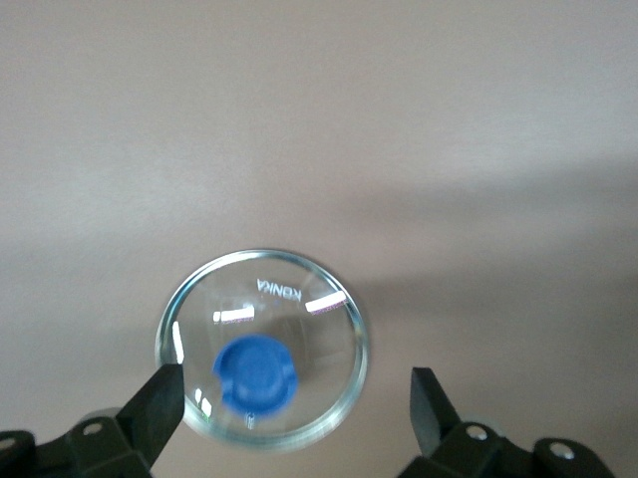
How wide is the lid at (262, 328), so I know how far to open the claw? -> 6.9 inches
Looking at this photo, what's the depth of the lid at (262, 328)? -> 12.7 inches
